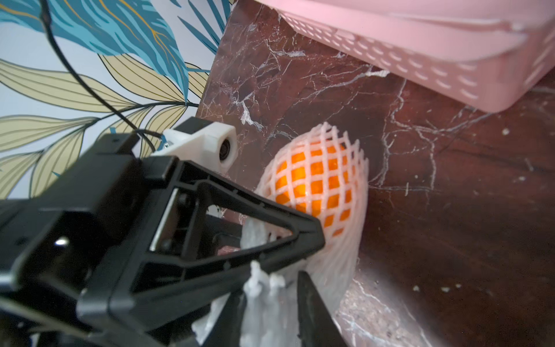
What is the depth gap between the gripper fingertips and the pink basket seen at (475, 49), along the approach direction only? 15 mm
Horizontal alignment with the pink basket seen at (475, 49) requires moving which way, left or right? right
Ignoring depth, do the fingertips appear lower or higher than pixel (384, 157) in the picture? lower
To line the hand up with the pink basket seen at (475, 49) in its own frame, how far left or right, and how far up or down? right: 69 mm, up: 93 mm
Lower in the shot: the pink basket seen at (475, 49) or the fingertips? the fingertips
